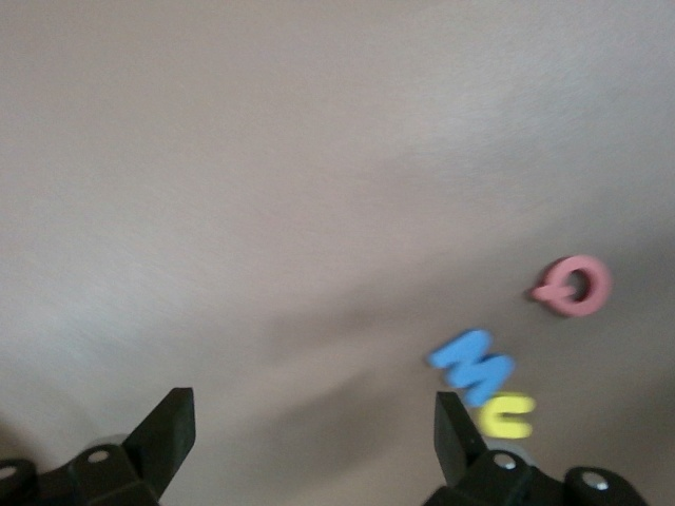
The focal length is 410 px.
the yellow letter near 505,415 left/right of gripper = right
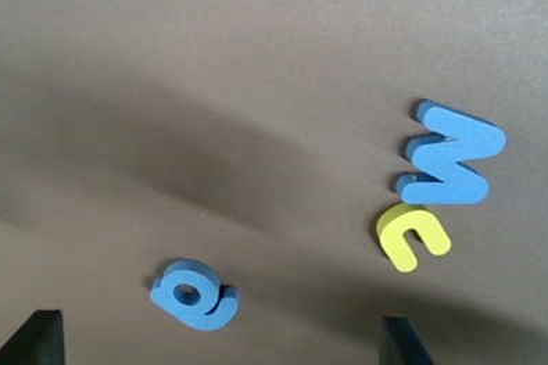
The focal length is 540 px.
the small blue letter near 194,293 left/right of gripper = left
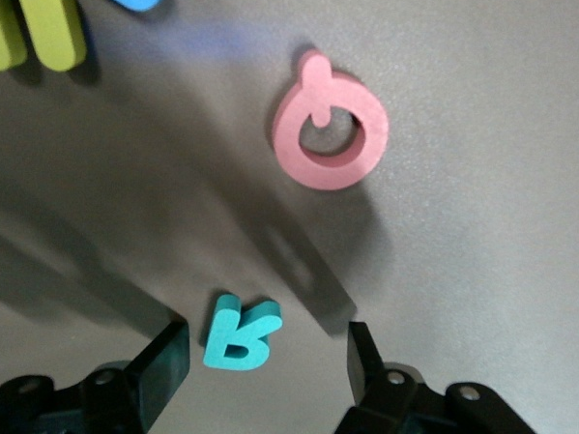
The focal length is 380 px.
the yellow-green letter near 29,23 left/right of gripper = left
